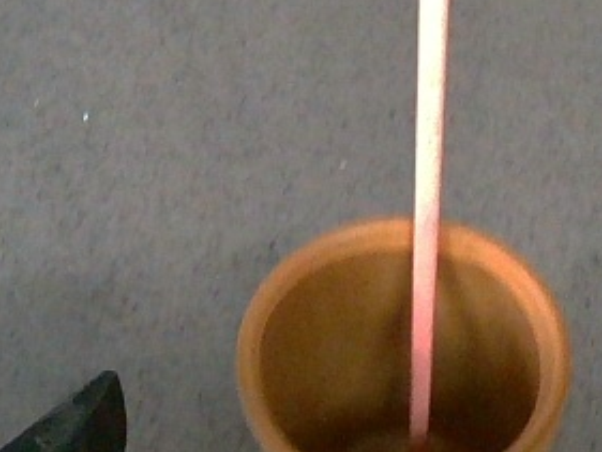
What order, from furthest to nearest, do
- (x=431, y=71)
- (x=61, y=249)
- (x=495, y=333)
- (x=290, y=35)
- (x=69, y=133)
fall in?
(x=290, y=35)
(x=69, y=133)
(x=61, y=249)
(x=495, y=333)
(x=431, y=71)

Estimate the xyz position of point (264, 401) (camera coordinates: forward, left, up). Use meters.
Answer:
(0.207, 0.008, -0.042)

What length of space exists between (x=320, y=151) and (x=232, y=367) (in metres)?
0.128

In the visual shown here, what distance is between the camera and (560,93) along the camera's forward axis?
445mm

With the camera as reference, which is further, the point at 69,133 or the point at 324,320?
the point at 69,133

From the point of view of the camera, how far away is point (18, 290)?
1.309 feet

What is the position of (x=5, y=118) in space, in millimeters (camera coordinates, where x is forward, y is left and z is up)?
(476, 158, 58)

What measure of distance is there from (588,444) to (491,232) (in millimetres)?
109

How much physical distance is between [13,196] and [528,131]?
26.0cm

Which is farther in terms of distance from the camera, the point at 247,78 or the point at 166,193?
the point at 247,78

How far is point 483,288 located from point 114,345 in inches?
7.82

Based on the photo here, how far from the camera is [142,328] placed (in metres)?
0.378

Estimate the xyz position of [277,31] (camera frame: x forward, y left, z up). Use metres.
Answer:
(0.502, 0.013, 0.114)

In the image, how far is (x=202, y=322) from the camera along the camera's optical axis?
375 mm

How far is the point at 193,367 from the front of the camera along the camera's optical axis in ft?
1.187

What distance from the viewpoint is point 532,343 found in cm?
20.9

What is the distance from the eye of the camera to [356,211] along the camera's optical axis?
1.329 ft

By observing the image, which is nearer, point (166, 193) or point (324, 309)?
point (324, 309)

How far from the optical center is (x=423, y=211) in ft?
0.687

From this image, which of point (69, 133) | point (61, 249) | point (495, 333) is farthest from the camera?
point (69, 133)

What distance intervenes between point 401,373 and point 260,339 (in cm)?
7.9

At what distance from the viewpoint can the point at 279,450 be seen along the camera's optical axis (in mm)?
198

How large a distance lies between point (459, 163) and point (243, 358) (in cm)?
23.5
